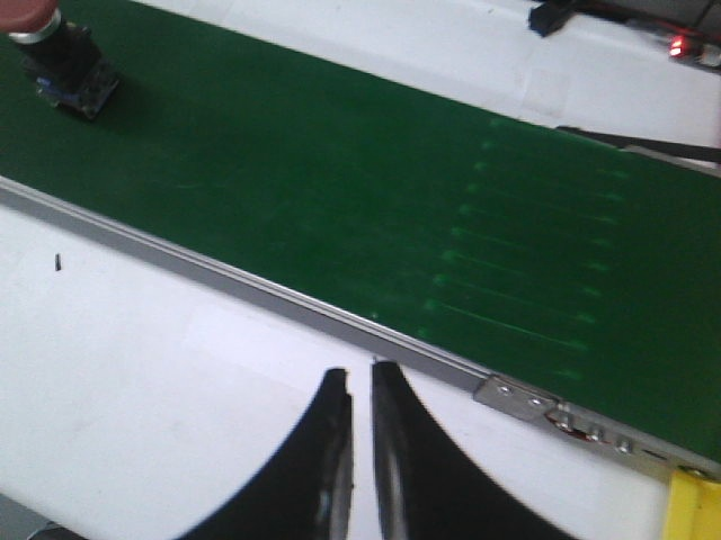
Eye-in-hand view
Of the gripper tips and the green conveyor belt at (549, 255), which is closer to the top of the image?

The green conveyor belt at (549, 255) is nearer the top of the image than the gripper tips.

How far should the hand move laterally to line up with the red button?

Close to 168 mm left.

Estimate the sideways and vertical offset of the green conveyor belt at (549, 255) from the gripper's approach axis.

Shift 99 mm right and 30 mm down.

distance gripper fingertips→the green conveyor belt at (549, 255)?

Around 202 mm to the green conveyor belt.

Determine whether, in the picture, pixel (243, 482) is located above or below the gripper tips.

Pixel (243, 482) appears below the gripper tips in the picture.

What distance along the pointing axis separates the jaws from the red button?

205 mm forward.

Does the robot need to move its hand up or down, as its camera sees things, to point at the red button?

Camera frame says up.

